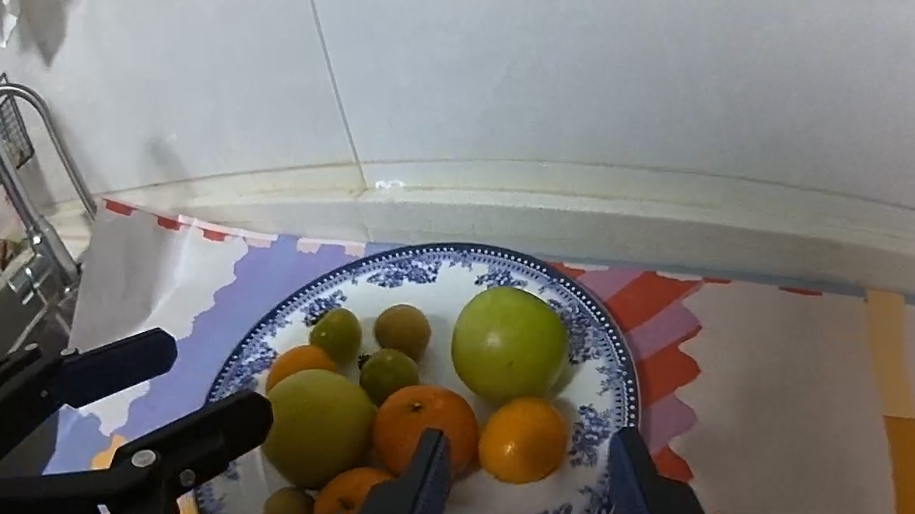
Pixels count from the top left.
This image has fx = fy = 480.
Input: Which sideways nudge to the large green fruit near <318, 428> is the risky one with the orange near <523, 438> nearby, left or right from the camera's view?
Output: right
Input: To widen the gap between the large green fruit near <318, 428> and the orange near <523, 438> by moving only the orange near <523, 438>, should it be shoved right or left in the image?
Output: right
